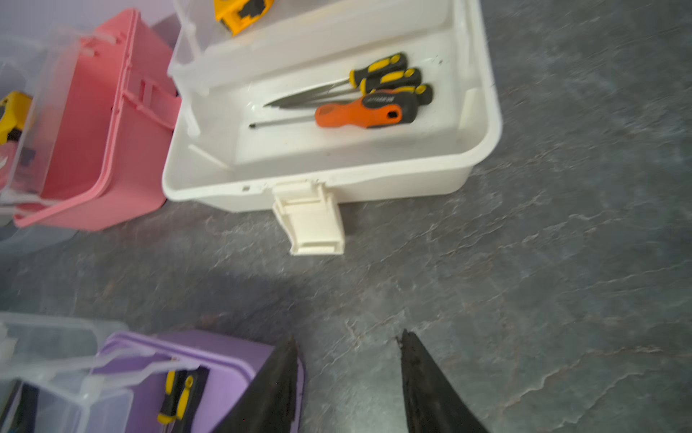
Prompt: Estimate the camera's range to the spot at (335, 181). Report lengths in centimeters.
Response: Roughly 17.1 cm.

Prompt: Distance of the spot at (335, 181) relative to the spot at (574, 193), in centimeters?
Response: Roughly 18.3 cm.

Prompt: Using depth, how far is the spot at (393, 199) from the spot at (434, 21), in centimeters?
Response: Roughly 13.1 cm.

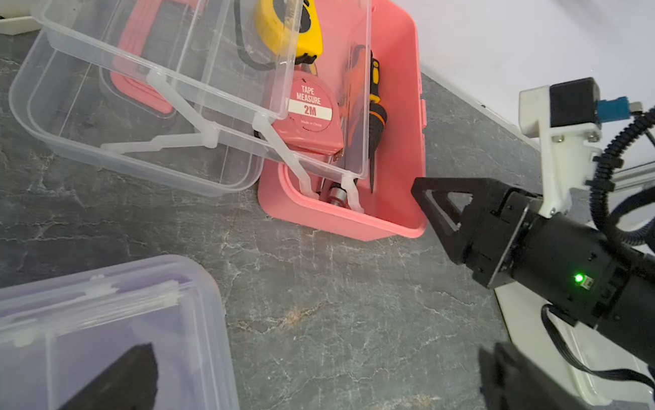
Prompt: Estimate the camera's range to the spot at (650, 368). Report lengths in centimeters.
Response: Roughly 19.7 cm.

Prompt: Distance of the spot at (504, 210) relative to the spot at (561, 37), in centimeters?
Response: Roughly 41.4 cm.

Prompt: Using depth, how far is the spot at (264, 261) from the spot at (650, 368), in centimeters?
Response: Roughly 25.6 cm.

